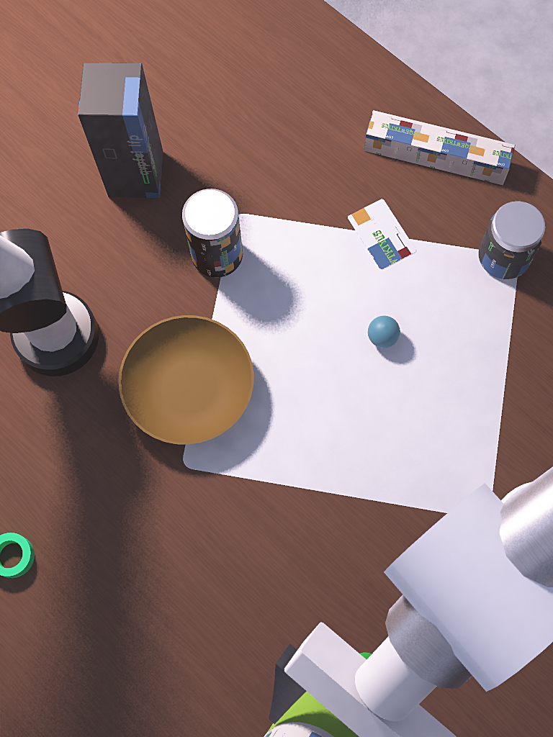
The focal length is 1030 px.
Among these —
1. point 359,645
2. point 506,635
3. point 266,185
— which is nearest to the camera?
point 506,635

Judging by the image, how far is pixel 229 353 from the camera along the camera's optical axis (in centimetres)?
126.5

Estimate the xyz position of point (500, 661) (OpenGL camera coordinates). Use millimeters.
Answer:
(147, -192, -677)

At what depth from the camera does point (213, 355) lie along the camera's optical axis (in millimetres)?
1275

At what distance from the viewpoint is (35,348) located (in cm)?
125.3

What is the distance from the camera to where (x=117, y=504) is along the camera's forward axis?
1228mm

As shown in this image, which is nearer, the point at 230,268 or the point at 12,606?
the point at 12,606

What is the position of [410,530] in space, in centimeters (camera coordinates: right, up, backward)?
(15.8, -19.0, -121.2)

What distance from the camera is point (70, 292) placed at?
4.307ft

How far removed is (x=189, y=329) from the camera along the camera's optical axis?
1270 mm

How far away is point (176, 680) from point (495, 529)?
58.9cm

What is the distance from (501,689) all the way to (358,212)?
609 millimetres

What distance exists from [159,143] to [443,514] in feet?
1.95

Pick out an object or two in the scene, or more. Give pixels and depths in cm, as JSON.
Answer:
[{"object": "bowl", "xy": [186, 379], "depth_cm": 126.9}, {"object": "box", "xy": [121, 129], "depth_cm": 119.0}]

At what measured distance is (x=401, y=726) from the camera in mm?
773

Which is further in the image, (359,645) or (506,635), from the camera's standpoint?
(359,645)

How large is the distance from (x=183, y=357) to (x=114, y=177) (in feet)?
0.81

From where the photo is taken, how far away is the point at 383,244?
1.32 m
